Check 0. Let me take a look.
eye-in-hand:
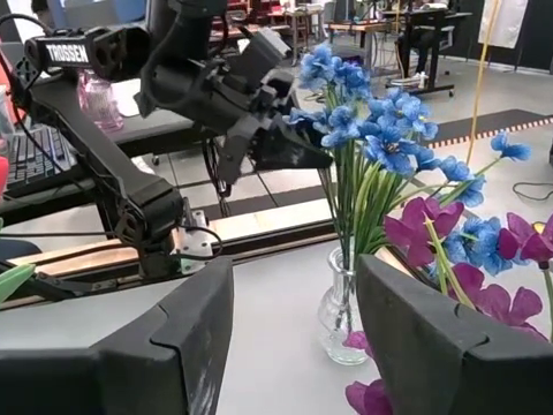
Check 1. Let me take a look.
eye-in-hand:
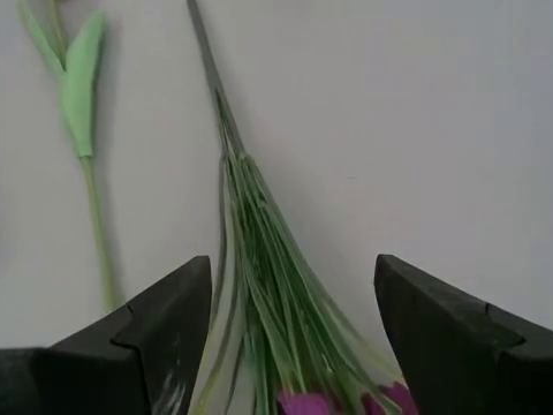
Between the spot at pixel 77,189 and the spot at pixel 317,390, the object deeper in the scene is the spot at pixel 77,189.
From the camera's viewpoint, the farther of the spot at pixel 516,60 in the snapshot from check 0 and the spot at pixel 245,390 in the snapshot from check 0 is the spot at pixel 516,60 in the snapshot from check 0.
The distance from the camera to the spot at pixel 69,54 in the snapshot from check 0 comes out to 0.45 m.
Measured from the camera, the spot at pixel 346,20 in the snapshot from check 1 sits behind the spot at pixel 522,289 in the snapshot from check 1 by 0.03 m.
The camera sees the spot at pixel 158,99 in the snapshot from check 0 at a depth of 0.37 m.
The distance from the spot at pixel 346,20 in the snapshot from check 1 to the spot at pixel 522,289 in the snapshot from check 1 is 0.17 m.
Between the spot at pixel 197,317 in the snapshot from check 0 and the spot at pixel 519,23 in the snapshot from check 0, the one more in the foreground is the spot at pixel 197,317 in the snapshot from check 0.
